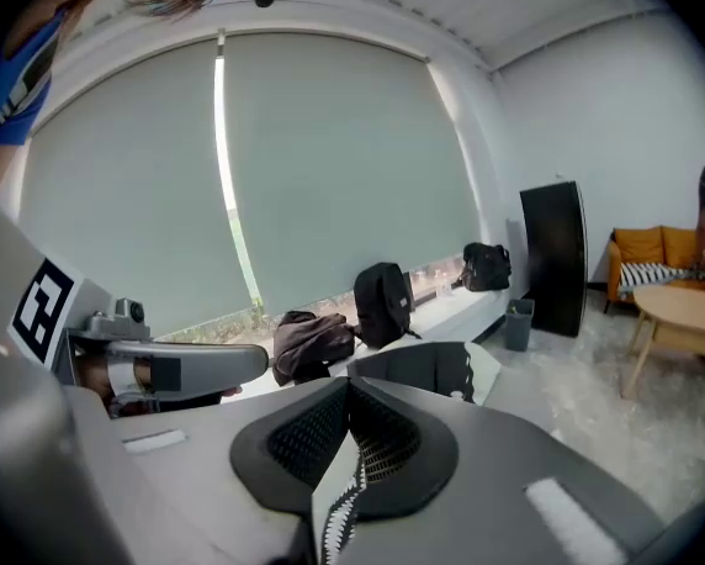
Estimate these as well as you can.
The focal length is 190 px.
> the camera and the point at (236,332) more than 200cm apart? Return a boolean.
false
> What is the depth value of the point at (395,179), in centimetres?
103
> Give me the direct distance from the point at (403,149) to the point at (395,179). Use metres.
0.25
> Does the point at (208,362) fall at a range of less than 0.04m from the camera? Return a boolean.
false
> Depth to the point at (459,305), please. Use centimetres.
111
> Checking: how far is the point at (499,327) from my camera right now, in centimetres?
130
